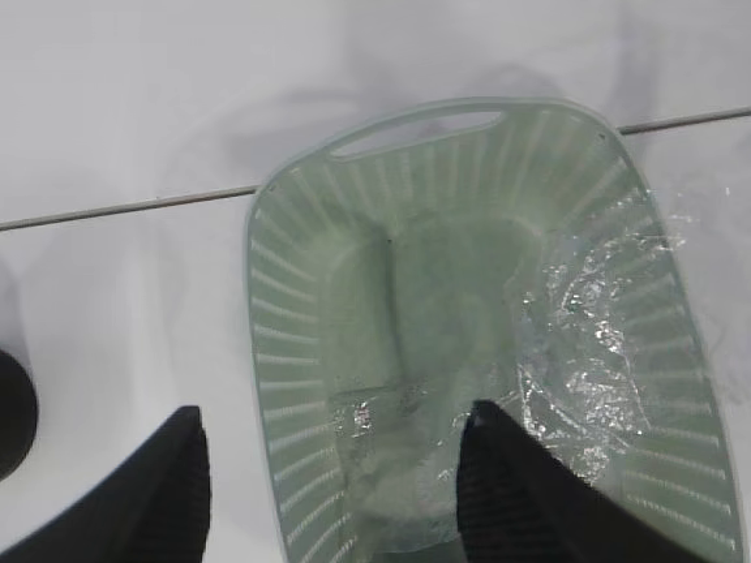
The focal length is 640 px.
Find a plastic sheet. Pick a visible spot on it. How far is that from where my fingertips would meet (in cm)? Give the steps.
Where the fingertips would meet: pixel (330, 422), depth ~ 12.1 cm
Plastic sheet: pixel (596, 351), depth ~ 29.2 cm
Forward = object depth - fingertip depth = 29.2 - 12.1 = 17.1 cm
Right of the fingertips ~ 11.9 cm
Down from the fingertips ~ 0.3 cm
Straight-line distance = sqrt(forward**2 + right**2 + down**2) = sqrt(17.1**2 + 11.9**2 + 0.3**2) = 20.8 cm
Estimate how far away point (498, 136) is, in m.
0.27
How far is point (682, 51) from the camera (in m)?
0.32
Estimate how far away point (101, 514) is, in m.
0.08
